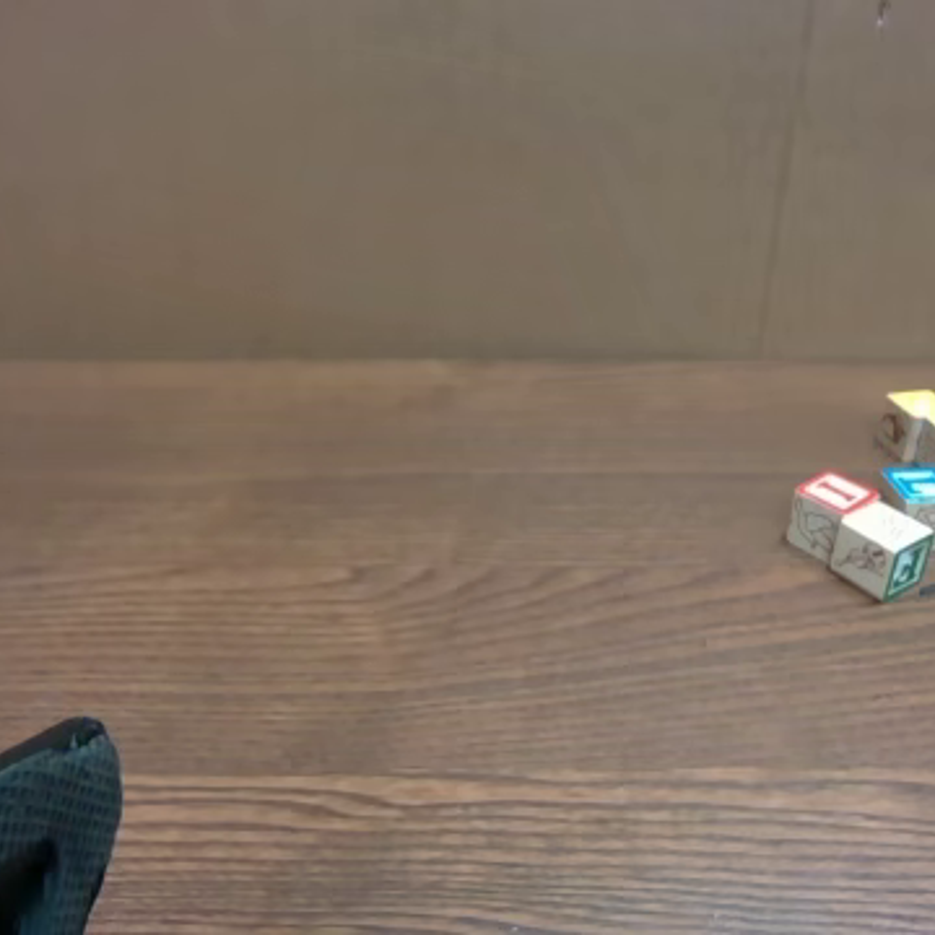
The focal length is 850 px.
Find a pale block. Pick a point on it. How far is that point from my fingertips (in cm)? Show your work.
Where the fingertips would meet: pixel (535, 768), depth ≈ 9.5 cm
Pale block: pixel (884, 541), depth ≈ 37.3 cm
Forward = object depth − fingertip depth = 37.3 − 9.5 = 27.8 cm
Right of the fingertips ≈ 15.2 cm
Down from the fingertips ≈ -0.2 cm
Distance = √(forward² + right² + down²) = √(27.8² + 15.2² + (-0.2)²) = 31.7 cm
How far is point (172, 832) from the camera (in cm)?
27.7
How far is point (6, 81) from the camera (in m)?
0.551
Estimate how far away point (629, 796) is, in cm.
29.1
